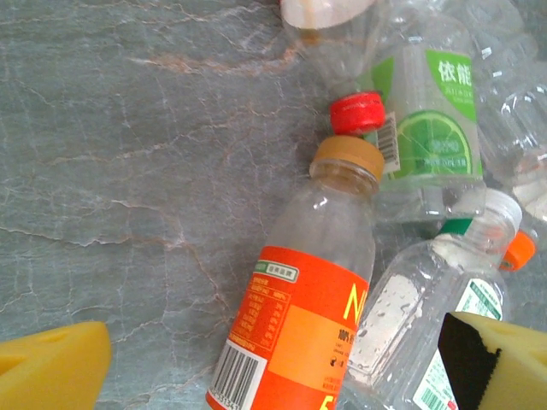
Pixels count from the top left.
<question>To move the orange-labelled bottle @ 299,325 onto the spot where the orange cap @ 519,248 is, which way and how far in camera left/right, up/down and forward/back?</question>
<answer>Right: 161 mm, up: 20 mm and forward: 92 mm.</answer>
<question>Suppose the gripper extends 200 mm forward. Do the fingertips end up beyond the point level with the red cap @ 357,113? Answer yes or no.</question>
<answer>Yes.</answer>
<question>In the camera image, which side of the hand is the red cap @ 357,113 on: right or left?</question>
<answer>Right.</answer>
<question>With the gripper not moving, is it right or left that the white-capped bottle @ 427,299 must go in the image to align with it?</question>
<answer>Left.</answer>
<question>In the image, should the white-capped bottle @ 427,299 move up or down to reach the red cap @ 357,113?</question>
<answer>Up.</answer>
